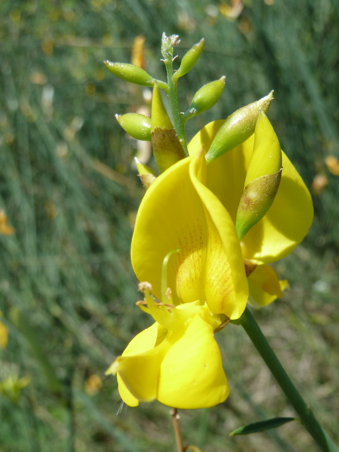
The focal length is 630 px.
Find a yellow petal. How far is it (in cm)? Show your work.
Position in the image: (195, 240)
Edge pixels: (161, 175), (230, 317)
Span in pixels = sqrt((230 - 161)^2 + (317 - 175)^2) = 158 px
True span: about 2.1 cm
Distance from the camera = focal length * true span / span in pixels = 630 * 2.1 / 158 = 8.4 cm
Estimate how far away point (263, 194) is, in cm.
7.8
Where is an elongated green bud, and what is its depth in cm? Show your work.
Position in the image: (260, 177)
Edge pixels: (241, 239), (265, 115)
Span in pixels = sqrt((265 - 241)^2 + (239 - 115)^2) = 126 px
True span: about 1.6 cm
Distance from the camera = focal length * true span / span in pixels = 630 * 1.6 / 126 = 8.0 cm
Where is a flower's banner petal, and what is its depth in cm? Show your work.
Position in the image: (221, 252)
Edge pixels: (200, 154), (234, 317)
Span in pixels = sqrt((234 - 200)^2 + (317 - 154)^2) = 167 px
True span: about 2.1 cm
Distance from the camera = focal length * true span / span in pixels = 630 * 2.1 / 167 = 7.9 cm
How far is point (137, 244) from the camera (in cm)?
8.3
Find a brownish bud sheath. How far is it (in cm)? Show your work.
Position in the image: (237, 128)
Edge pixels: (206, 160), (272, 91)
Span in pixels = sqrt((272 - 206)^2 + (160 - 91)^2) = 95 px
True span: about 1.2 cm
Distance from the camera = focal length * true span / span in pixels = 630 * 1.2 / 95 = 8.0 cm
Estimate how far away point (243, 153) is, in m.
0.09
